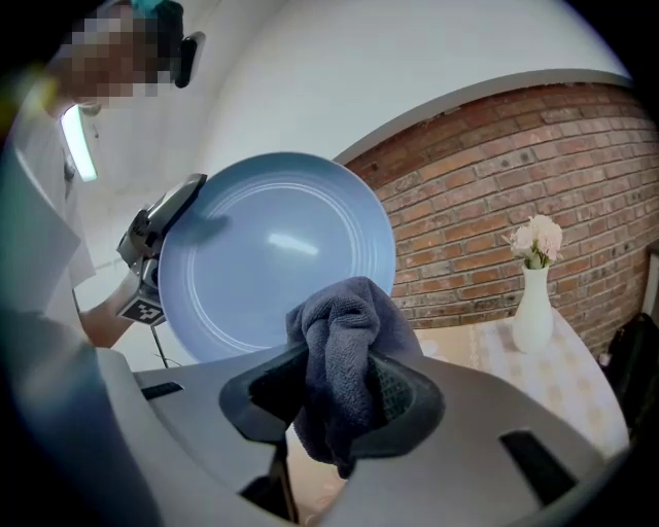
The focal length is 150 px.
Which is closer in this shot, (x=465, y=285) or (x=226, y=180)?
(x=226, y=180)

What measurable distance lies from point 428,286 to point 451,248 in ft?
0.606

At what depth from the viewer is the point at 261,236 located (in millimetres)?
181

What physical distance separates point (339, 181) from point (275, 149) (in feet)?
2.683

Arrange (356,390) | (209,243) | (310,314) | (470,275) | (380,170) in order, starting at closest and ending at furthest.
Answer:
(356,390) < (310,314) < (209,243) < (470,275) < (380,170)

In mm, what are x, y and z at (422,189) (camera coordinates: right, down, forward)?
(353, -273, 512)

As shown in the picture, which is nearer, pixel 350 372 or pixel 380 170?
pixel 350 372

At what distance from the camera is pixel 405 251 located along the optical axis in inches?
24.37

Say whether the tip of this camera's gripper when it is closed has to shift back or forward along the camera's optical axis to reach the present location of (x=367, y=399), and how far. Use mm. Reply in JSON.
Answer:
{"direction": "back", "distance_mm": 36}

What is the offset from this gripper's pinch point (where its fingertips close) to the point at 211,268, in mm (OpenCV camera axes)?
(-139, -45, 58)

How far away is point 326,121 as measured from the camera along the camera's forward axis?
0.509 m

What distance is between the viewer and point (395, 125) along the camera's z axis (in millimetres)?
409

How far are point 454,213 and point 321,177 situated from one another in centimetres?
55.2

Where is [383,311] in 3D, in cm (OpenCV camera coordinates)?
(3.8, 3.5, 10.4)

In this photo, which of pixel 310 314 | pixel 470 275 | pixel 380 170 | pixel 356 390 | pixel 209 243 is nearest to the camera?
pixel 356 390

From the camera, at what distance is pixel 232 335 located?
156 millimetres

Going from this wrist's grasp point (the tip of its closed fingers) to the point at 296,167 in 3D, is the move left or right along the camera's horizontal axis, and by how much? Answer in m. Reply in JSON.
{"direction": "left", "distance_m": 0.037}

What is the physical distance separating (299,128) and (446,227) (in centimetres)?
77.7

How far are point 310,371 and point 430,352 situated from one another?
0.500 m

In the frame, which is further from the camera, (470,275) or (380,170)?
(380,170)

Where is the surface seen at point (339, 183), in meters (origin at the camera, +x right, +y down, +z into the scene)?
(0.011, -0.093, 0.175)

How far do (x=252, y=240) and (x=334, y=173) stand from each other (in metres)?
0.129

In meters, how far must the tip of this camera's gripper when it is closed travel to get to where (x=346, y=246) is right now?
0.103

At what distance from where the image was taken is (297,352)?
84mm

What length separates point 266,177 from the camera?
0.183 meters

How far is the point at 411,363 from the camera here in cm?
6.5

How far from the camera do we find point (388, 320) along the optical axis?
103 mm
